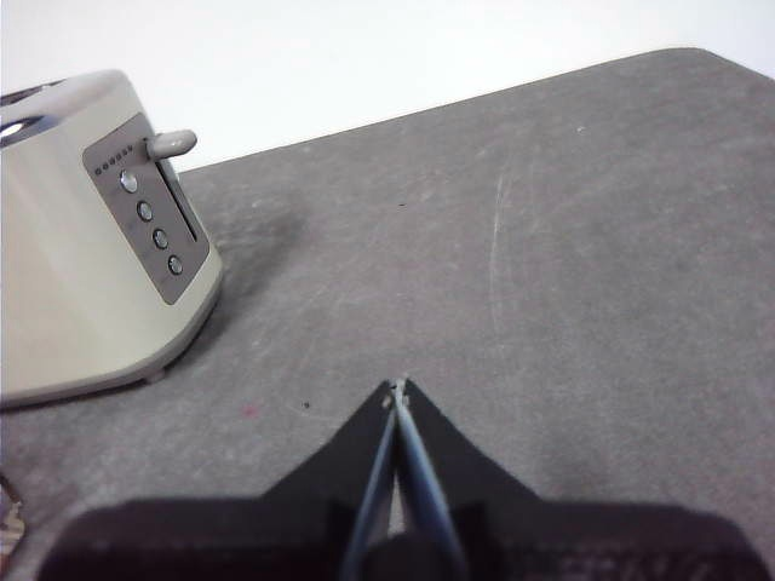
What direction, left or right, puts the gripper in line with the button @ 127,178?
Left.

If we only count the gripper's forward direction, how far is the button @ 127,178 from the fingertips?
24.1 centimetres.

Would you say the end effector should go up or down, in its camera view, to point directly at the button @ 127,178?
Up.

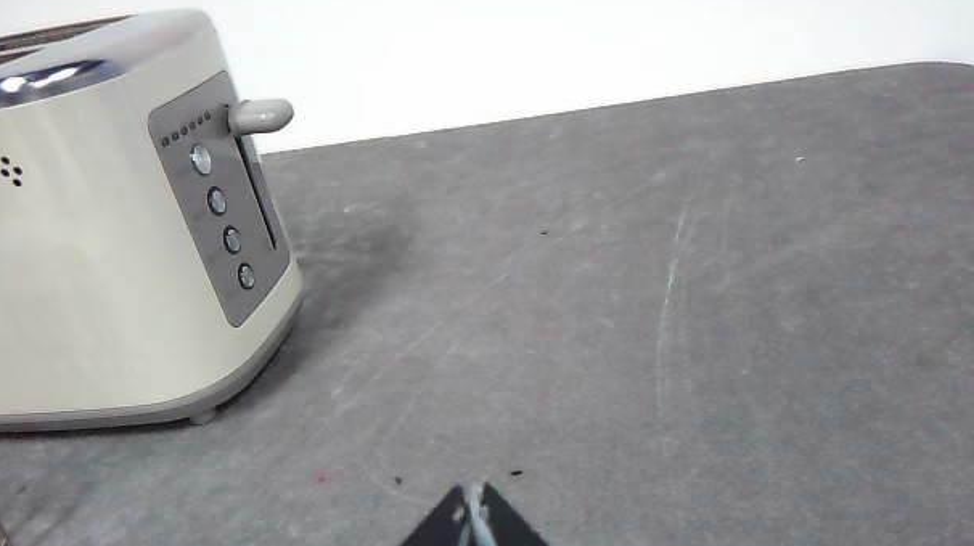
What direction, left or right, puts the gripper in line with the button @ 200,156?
Left.

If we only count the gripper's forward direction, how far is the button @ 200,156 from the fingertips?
25.4 centimetres.

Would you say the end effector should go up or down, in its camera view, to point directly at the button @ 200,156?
Up.

